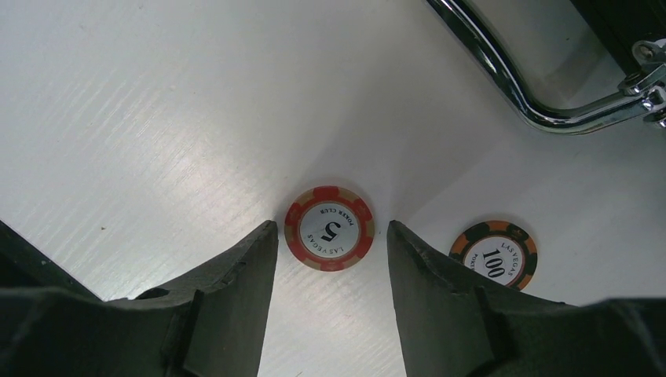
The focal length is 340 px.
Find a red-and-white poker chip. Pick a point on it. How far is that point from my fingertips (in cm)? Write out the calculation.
Where the fingertips would meet: pixel (332, 227), depth ≈ 14.9 cm
Red-and-white poker chip: pixel (329, 223), depth ≈ 15.1 cm
Forward = object depth − fingertip depth = 15.1 − 14.9 = 0.2 cm
Right of the fingertips ≈ -0.1 cm
Down from the fingertips ≈ -0.1 cm
Straight-line distance = √(forward² + right² + down²) = √(0.2² + (-0.1)² + (-0.1)²) = 0.2 cm
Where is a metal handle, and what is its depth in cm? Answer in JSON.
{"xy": [637, 101], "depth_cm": 10.9}
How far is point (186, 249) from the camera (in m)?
0.16
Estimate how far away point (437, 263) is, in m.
0.10
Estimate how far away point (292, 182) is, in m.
0.15
